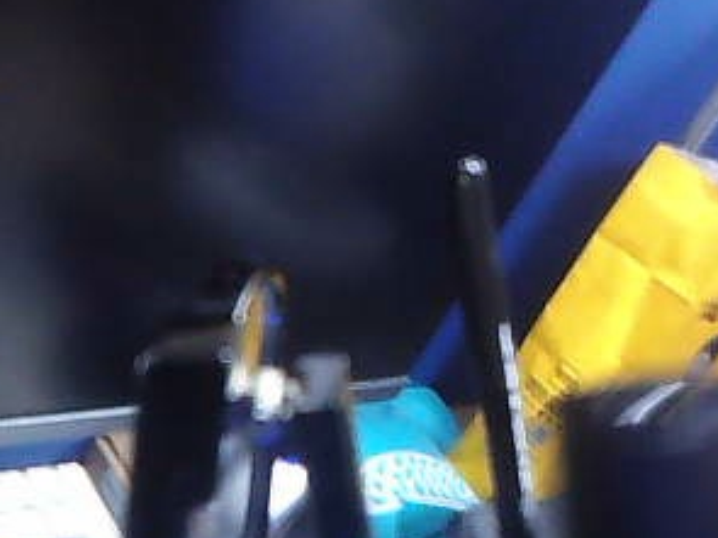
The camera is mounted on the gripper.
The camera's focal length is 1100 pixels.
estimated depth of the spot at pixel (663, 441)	272 millimeters.
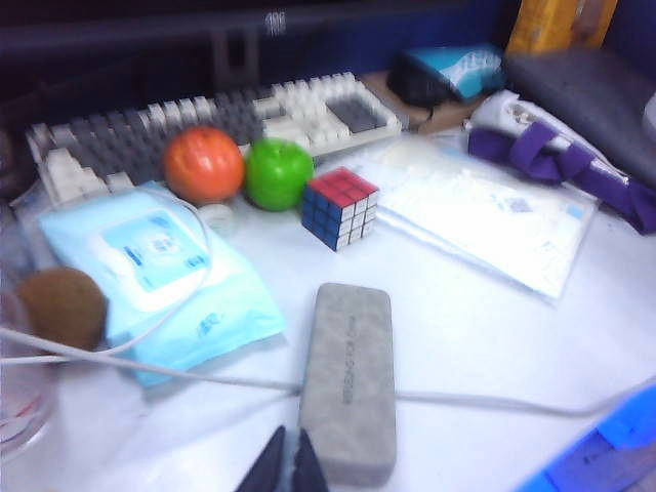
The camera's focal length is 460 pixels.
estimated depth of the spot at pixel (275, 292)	433 millimeters.
